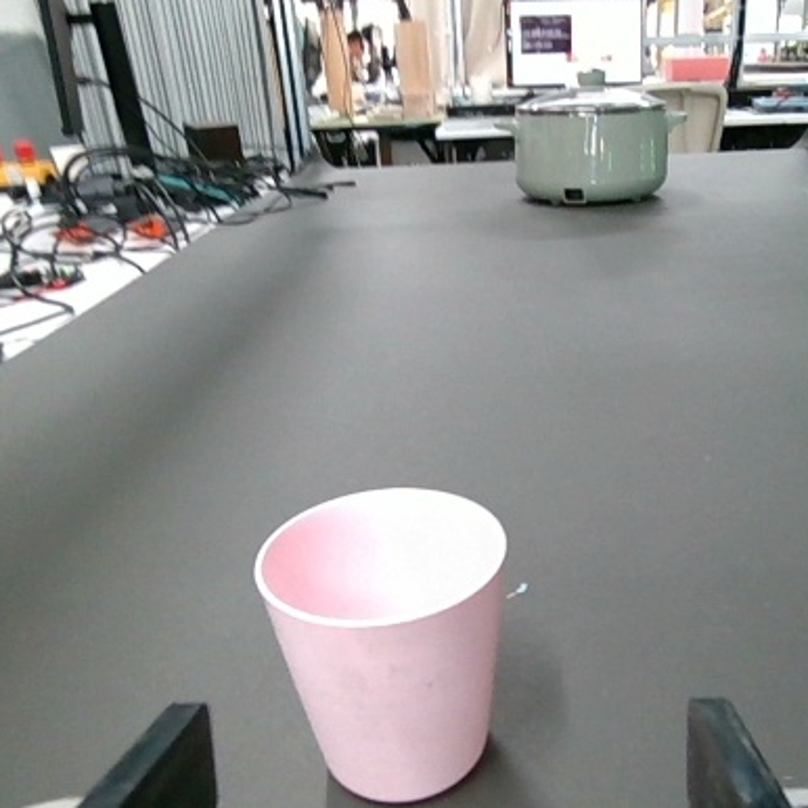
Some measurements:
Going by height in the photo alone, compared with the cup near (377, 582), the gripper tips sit lower.
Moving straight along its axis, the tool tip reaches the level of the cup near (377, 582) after 12.4 cm.
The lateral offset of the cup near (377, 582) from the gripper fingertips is 3.6 cm to the left.
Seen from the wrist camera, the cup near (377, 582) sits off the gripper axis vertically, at 0.4 cm up.
